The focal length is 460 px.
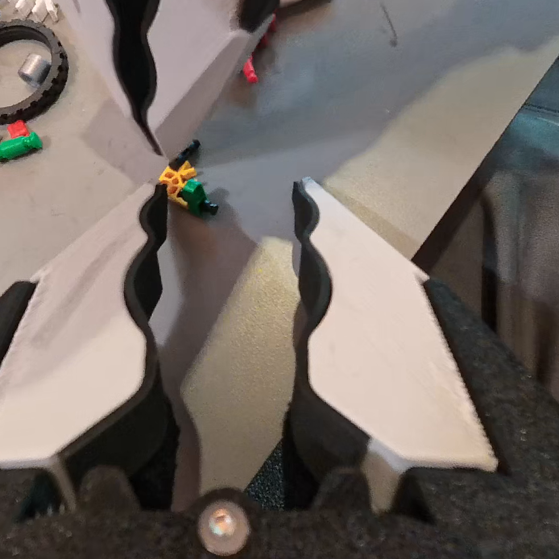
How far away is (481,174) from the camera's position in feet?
0.829

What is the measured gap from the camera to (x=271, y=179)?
153mm

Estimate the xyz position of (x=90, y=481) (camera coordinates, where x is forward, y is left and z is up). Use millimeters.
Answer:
(59, 25, -25)

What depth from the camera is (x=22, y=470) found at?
61mm

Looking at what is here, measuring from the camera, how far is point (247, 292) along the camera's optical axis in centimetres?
14.5

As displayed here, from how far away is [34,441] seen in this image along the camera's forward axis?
6.3 cm

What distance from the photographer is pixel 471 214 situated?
25.3 cm

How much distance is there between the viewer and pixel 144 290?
100 millimetres

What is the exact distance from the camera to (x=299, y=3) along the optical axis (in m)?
0.169

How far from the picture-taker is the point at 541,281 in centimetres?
24.4
